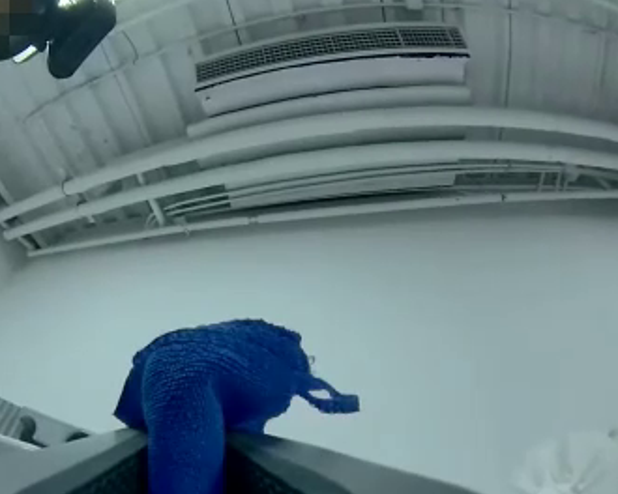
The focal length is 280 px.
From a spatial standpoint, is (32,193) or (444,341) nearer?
(444,341)

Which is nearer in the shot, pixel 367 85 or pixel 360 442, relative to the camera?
pixel 360 442

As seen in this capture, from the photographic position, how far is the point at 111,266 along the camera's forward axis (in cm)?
144.8

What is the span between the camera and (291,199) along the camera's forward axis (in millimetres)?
1637

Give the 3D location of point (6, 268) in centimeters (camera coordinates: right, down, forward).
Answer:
(-235.5, 8.1, 140.1)

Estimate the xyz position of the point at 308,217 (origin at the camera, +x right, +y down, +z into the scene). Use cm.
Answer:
(-0.2, -15.1, 154.0)

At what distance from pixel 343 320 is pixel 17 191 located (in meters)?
2.511

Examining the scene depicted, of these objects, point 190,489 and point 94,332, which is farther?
point 94,332

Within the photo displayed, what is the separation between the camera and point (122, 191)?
1399 mm

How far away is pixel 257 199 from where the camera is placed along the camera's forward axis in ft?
5.269

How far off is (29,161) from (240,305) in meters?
2.006

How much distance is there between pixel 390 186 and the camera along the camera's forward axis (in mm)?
1628

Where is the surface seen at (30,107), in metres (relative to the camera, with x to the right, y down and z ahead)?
(-1.715, -1.065, 1.223)

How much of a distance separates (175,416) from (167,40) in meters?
1.781

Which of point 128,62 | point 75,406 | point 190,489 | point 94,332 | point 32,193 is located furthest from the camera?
point 32,193

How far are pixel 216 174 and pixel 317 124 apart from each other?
54.7 centimetres

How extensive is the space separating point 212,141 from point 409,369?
1267 millimetres

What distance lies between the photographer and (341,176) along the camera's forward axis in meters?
1.568

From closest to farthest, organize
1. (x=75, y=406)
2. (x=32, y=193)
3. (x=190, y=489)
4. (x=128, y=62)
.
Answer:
(x=190, y=489), (x=75, y=406), (x=128, y=62), (x=32, y=193)

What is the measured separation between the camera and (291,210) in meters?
1.577

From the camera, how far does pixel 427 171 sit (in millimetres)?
1574

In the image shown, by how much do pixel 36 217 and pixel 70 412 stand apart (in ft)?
5.137

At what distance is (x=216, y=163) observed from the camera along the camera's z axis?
145.6cm
